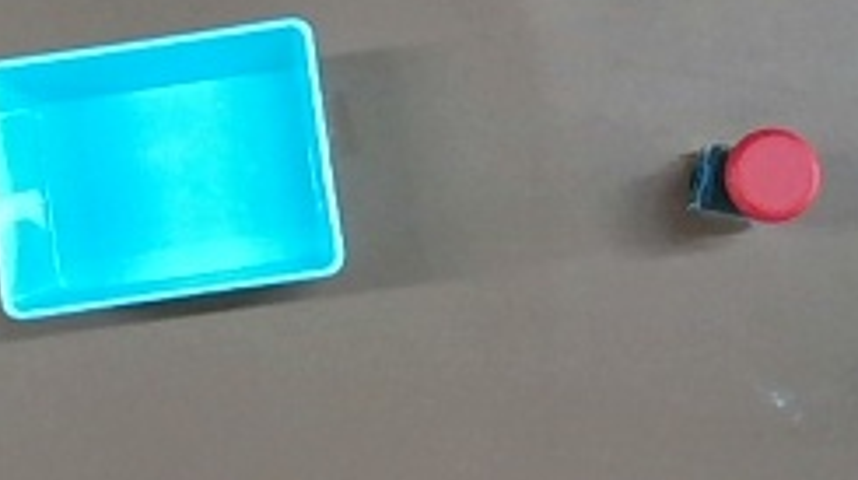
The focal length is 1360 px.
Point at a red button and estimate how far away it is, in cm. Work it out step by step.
Location: (768, 169)
Edge pixels: (726, 175), (821, 175)
Apparent span = 821 − 726 = 95 px
True span ≈ 3.8 cm
Distance = focal length × true span ÷ apparent span = 1360 × 3.8 ÷ 95 = 54.4 cm
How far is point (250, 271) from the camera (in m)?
0.597
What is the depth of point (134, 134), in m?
0.634
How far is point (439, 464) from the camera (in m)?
0.628
